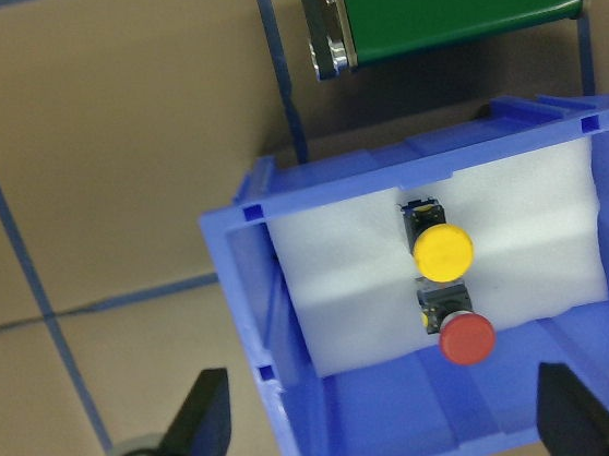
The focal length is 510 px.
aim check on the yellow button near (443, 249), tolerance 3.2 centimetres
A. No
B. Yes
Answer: A.
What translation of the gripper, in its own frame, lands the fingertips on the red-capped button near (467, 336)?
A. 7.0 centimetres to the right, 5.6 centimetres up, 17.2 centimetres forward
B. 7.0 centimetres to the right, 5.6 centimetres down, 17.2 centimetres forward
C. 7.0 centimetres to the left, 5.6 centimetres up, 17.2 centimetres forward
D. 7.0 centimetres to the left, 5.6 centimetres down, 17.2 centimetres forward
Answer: B.
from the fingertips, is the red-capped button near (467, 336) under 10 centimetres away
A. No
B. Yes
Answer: A.
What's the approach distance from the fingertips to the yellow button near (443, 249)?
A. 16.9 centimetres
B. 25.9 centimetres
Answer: A.
